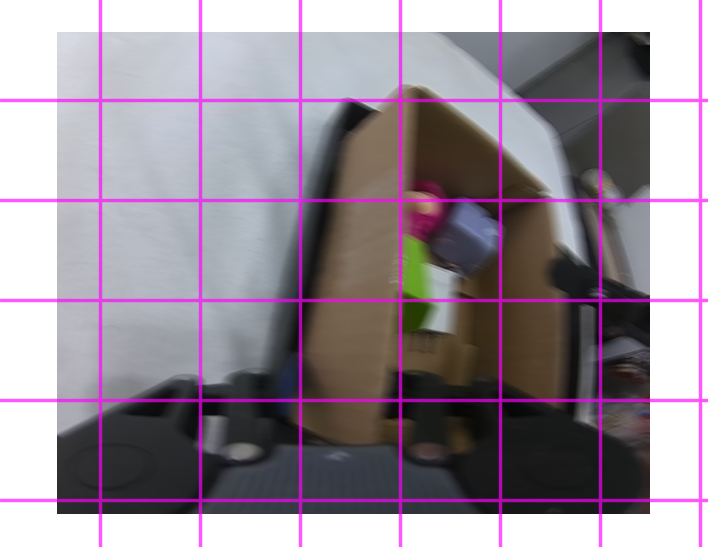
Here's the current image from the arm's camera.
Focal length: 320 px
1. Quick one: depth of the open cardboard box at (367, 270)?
Around 129 mm.
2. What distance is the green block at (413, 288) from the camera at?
Around 164 mm.
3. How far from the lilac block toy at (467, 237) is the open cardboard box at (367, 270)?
Around 125 mm.
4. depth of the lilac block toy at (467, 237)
Around 223 mm.
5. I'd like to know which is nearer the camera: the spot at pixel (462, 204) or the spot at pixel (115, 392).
The spot at pixel (115, 392).
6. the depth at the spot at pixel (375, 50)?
Around 333 mm.
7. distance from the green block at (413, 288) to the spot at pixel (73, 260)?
Around 193 mm.
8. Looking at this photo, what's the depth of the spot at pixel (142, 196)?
Around 161 mm.
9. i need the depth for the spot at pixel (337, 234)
Around 161 mm.
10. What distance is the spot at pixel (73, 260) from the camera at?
Around 130 mm.
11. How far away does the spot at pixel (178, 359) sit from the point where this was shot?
Around 151 mm.
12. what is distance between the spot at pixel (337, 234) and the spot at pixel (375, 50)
Around 315 mm.
